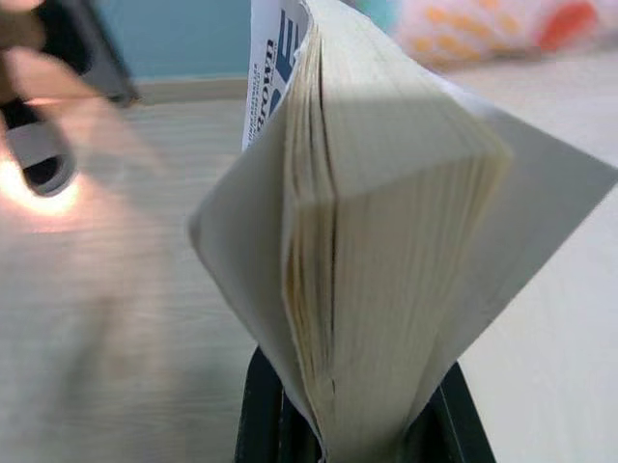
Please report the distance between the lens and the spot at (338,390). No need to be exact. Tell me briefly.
Approximately 6 cm.
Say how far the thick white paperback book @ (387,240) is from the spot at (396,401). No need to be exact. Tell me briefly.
roughly 3 cm
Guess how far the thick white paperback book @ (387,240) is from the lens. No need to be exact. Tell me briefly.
Roughly 6 cm.
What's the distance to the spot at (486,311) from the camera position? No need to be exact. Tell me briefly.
Close to 7 cm.
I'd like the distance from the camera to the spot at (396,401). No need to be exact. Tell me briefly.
Roughly 7 cm from the viewpoint.
